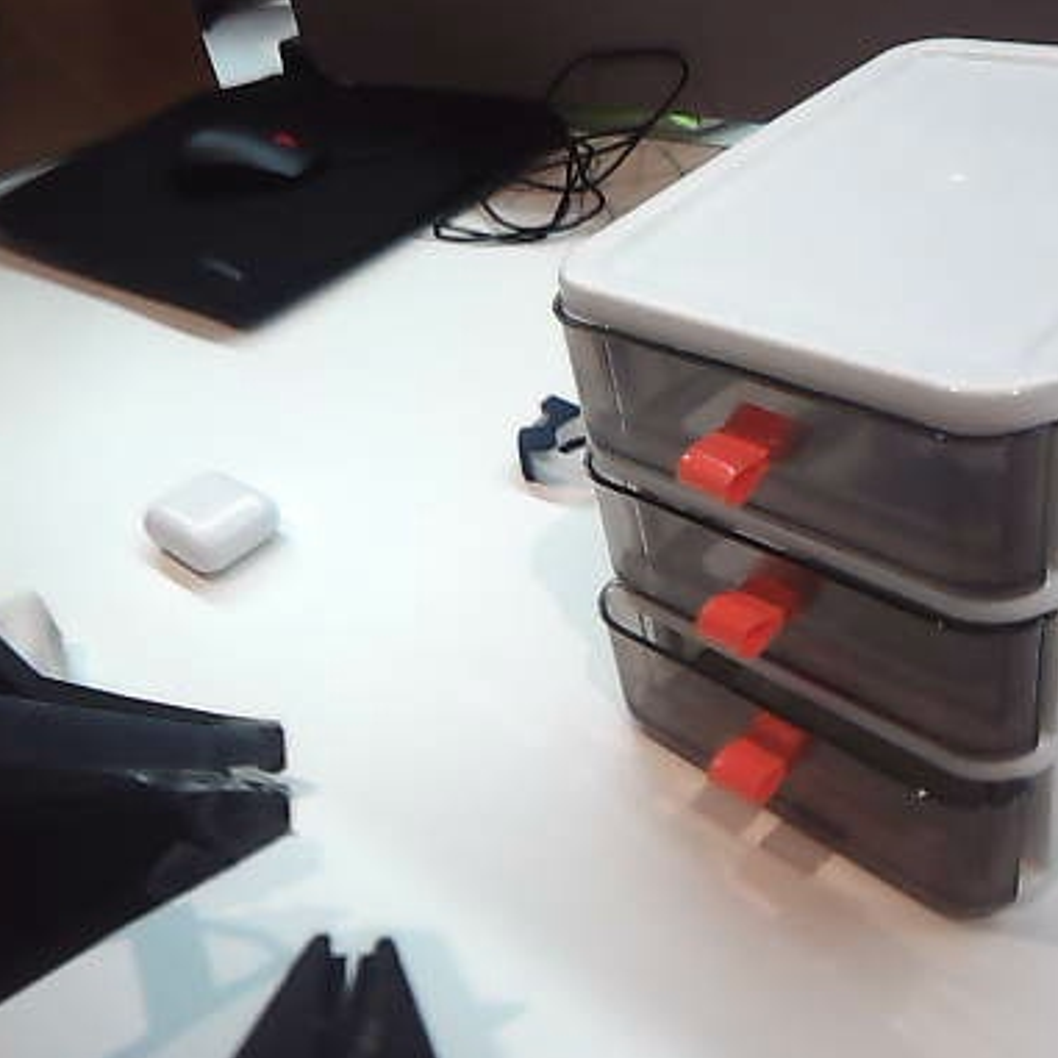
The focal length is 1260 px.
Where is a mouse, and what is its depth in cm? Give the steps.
Location: (226, 156)
Edges: (179, 158), (320, 158)
Size in pixels = 320 - 179 = 141 px
Real size ≈ 9.7 cm
Distance = focal length × real size / size in pixels = 1260 × 9.7 / 141 = 86.7 cm
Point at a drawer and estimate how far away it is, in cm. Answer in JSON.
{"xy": [953, 681], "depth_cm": 28.9}
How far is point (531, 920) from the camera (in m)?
0.355
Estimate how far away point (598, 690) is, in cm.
42.2
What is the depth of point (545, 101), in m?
0.829
